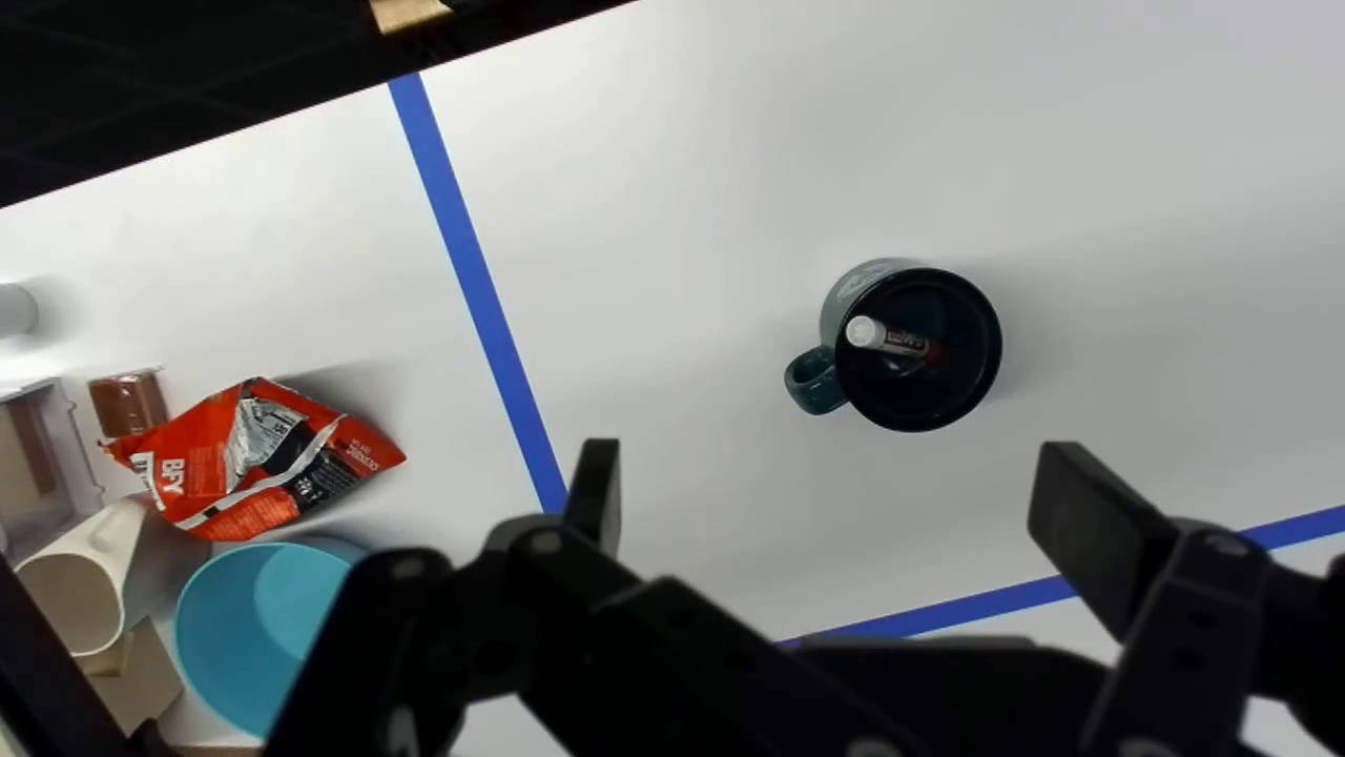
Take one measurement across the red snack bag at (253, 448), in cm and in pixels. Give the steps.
Real size ≈ 10.2 cm
Endpoints: (227, 390), (286, 521)
Apparent size = √((286 - 227)² + (521 - 390)²) = 144 px
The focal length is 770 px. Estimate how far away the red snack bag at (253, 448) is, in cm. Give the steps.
Depth = focal length · real size / apparent size = 770 · 10.2 / 144 = 54.5 cm
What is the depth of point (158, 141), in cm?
139.7
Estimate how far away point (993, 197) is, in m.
0.535
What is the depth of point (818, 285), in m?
0.556
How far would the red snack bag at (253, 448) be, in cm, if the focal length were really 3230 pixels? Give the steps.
Depth = focal length · real size / apparent size = 3230 · 10.2 / 144 = 228.8 cm
